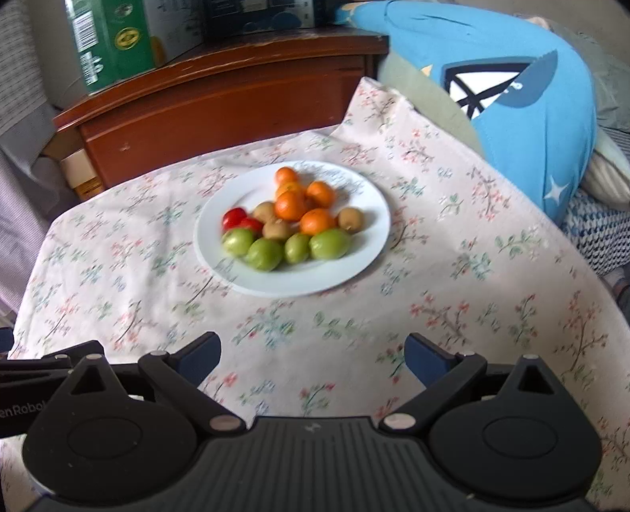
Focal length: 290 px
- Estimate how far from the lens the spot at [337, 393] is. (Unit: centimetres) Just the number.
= 20
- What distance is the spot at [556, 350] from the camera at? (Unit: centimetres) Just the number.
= 19
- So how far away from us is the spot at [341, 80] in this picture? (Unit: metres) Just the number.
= 0.38
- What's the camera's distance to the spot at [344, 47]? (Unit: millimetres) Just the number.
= 330
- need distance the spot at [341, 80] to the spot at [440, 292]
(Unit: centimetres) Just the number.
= 33
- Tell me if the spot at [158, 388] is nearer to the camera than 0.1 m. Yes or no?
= yes
